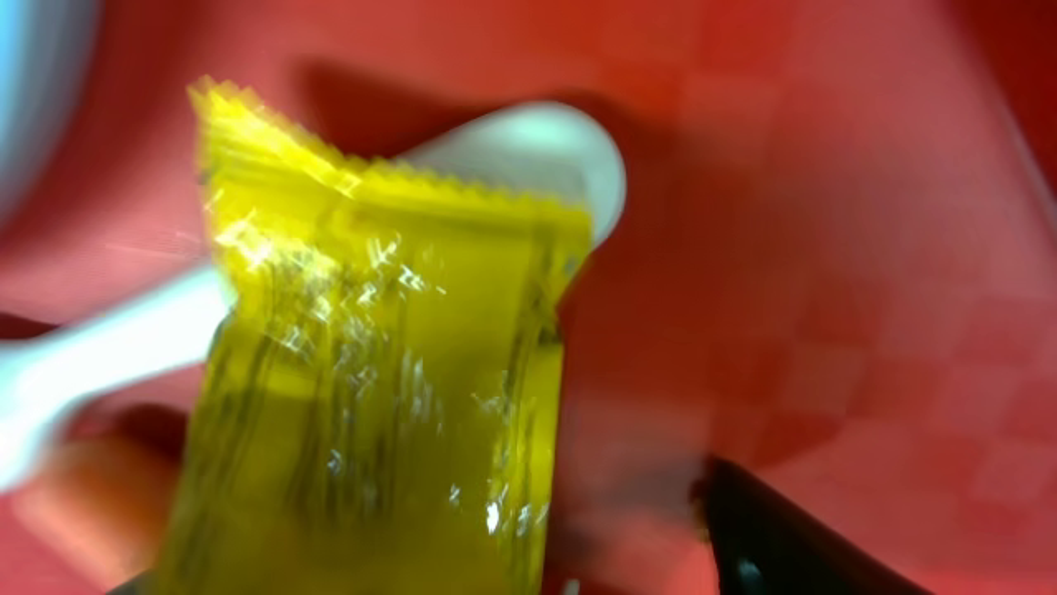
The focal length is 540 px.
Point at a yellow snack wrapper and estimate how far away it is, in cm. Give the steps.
Pixel: (365, 485)
Edges: (215, 341), (561, 371)
Apparent size = √((561 - 215)² + (371 - 341)²) = 347 px
Real size ≈ 4.7 cm
Distance from the camera = focal length × real size / apparent size = 540 × 4.7 / 347 = 7.3 cm
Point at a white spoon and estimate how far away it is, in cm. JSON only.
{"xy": [534, 147], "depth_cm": 7.1}
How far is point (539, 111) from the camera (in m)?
0.071
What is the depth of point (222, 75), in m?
0.076
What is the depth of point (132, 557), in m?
0.085
